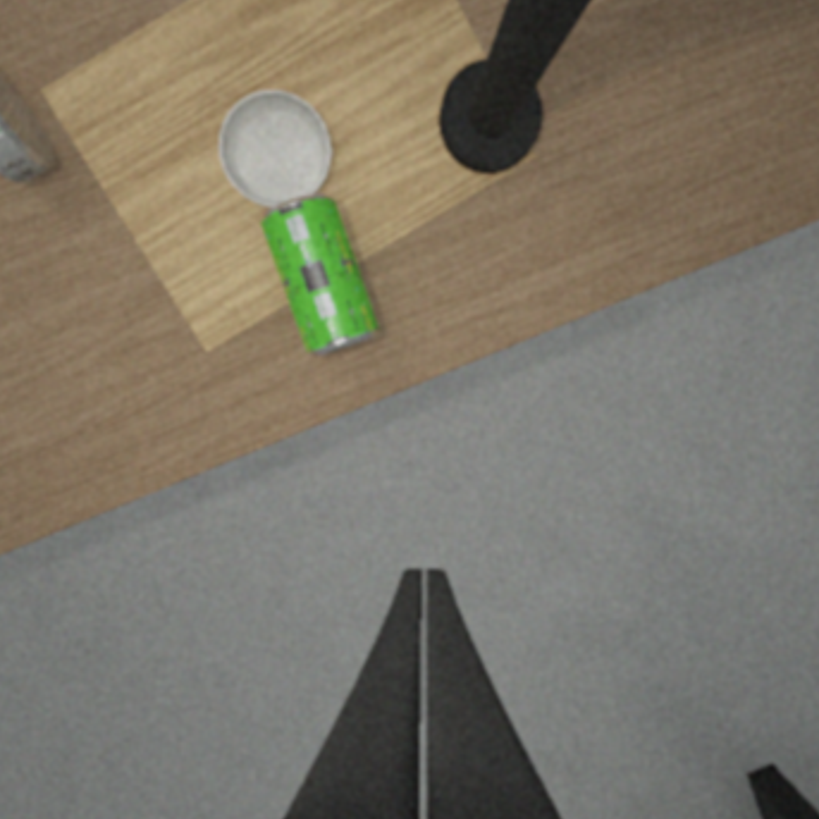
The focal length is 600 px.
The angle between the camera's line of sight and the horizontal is 84 deg.
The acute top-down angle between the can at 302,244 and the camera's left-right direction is 71 deg.
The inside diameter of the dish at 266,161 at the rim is 8.9cm.
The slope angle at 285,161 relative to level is 0 deg.
